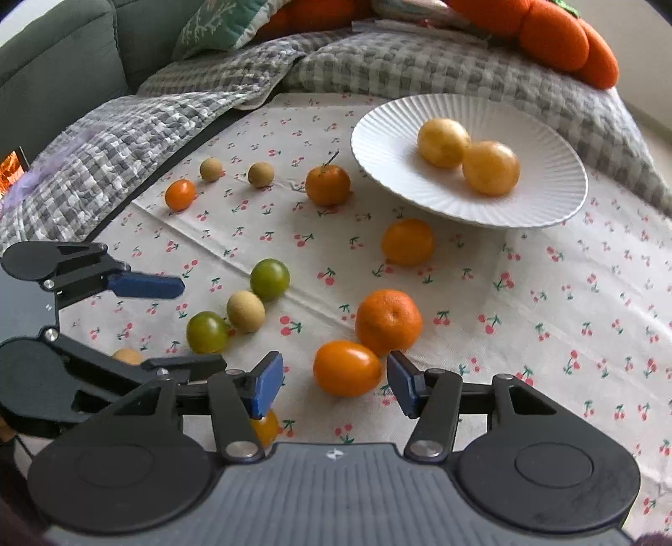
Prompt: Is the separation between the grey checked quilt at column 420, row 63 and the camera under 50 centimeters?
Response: yes

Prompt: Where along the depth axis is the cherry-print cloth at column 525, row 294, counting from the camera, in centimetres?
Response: 19.3

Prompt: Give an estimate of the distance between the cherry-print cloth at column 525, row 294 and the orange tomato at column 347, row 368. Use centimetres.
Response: 13.9

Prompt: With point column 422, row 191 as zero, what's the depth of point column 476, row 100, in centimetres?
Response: 5.2

